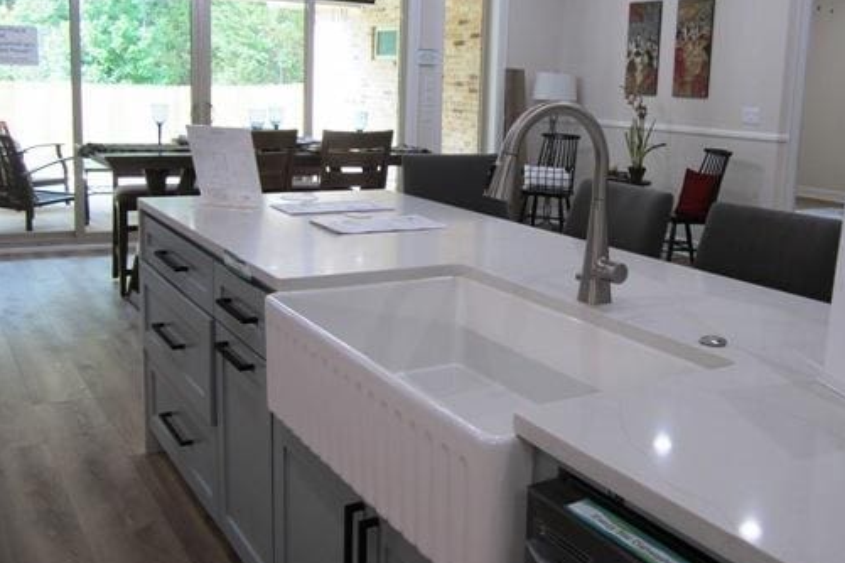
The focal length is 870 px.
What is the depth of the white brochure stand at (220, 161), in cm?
282.0
